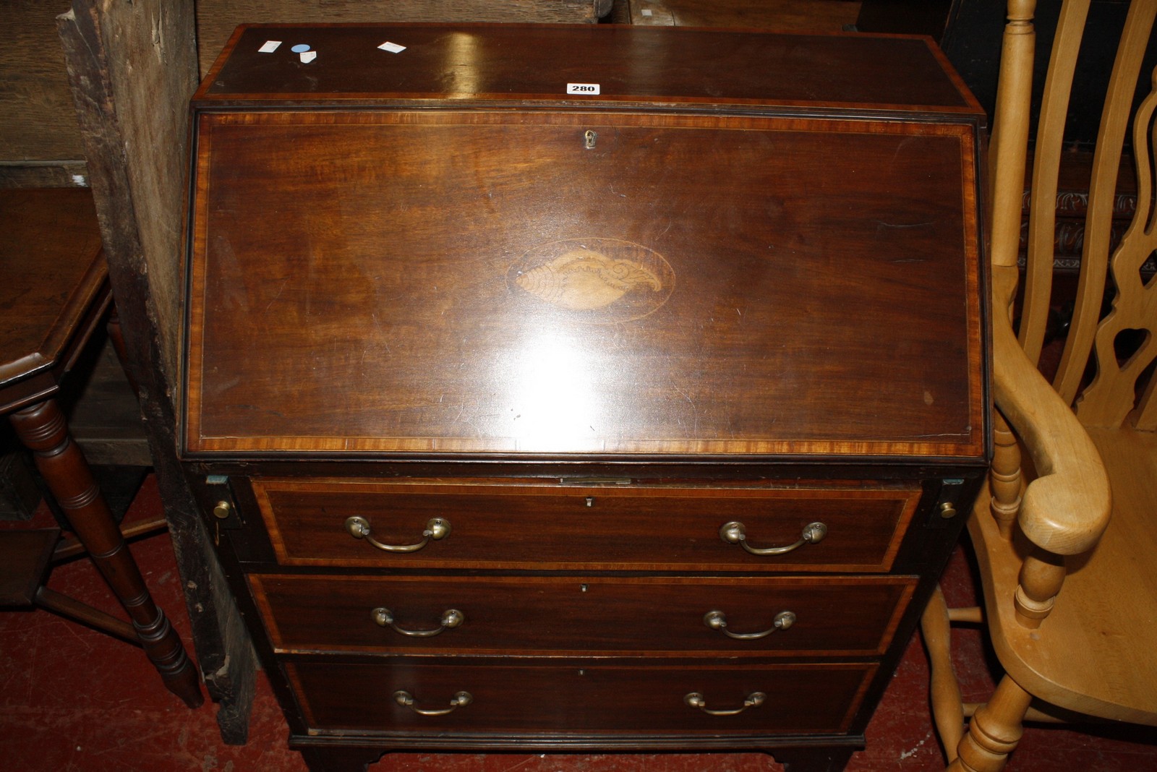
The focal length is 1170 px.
### What length does the top drawer front located at <581, 525> have in meters? No need to be exact.
That's around 0.6 m.

### how long is the bottom drawer front located at <582, 698>
I need it in meters. No need to be exact.
About 0.7 m.

### what length is the middle drawer front located at <582, 616>
I need it in meters. No need to be exact.
That's around 0.7 m.

### which one is more distant the bottom drawer front located at <582, 698> or the top drawer front located at <581, 525>
It's the bottom drawer front.

